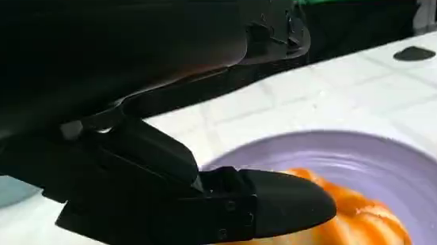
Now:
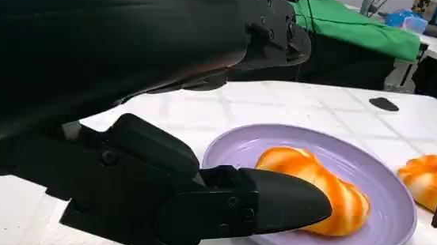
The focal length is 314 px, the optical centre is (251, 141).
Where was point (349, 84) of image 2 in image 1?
[371, 44]
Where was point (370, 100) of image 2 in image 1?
[395, 56]
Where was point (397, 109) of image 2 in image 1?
[434, 54]
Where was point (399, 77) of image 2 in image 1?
[430, 13]
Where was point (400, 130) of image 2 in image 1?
out of view
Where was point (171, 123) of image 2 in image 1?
hidden
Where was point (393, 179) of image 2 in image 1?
out of view
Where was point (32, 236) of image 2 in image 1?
out of view
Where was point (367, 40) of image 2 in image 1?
out of view
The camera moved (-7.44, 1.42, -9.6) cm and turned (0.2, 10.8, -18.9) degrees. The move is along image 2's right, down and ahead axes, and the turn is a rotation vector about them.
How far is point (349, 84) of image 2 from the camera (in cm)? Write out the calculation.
Match in image 1: (371, 44)
Lens distortion: small
Without the rotation = (371, 44) rotated by (-0.2, -10.8, 18.9) degrees = (331, 83)
Disparity in x = 331 − 349 = -18 px
Pixels from centre = 331 − 251 = 80 px
Depth = (focal length × move right − pixels from centre × move ahead) ÷ disparity = (314 × (-7.44) − 80 × (-9.6)) ÷ (-18) = (-2336.16 − (-768)) ÷ (-18) = -1568.16 ÷ (-18) = 87.1 cm
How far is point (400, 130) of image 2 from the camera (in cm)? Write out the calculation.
Match in image 1: out of view, so can't triangulate
Estimated depth ≈ 52.4 cm
